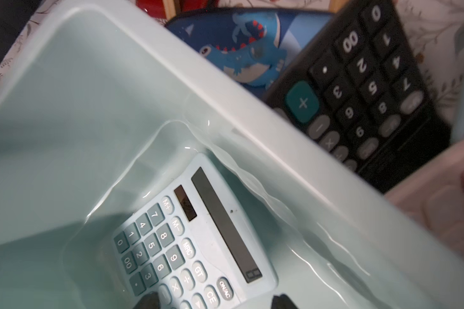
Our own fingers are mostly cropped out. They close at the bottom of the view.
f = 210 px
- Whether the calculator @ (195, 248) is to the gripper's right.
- no
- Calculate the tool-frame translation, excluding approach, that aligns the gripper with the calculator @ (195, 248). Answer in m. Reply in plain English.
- To line the gripper up with the calculator @ (195, 248) in its own frame, it should move 0.020 meters left and 0.045 meters down.
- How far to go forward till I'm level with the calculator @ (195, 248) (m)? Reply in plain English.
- In the gripper's forward direction, the gap from the tips to the calculator @ (195, 248) measures 0.083 meters.
